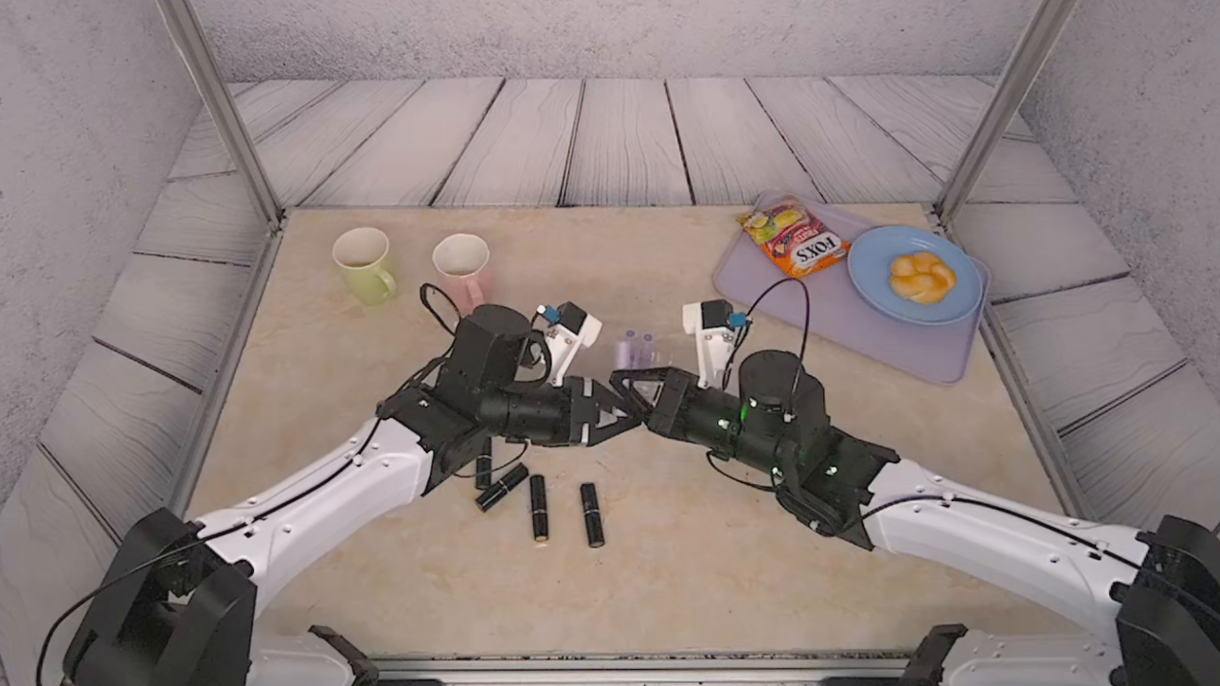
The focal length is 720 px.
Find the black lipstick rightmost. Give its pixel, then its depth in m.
(592, 511), 0.883 m
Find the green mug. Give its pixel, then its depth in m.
(357, 252), 1.069 m
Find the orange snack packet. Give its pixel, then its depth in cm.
(791, 236), 114.8 cm
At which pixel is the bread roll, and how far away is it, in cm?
(922, 278), 108.9 cm
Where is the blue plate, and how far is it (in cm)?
(917, 277), 108.3 cm
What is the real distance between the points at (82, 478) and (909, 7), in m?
1.189
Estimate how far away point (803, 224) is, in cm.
116.1
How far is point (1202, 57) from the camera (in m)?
0.771
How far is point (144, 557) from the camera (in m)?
0.433
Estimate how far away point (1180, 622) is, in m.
0.414
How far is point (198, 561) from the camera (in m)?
0.450
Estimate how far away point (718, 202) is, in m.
1.270
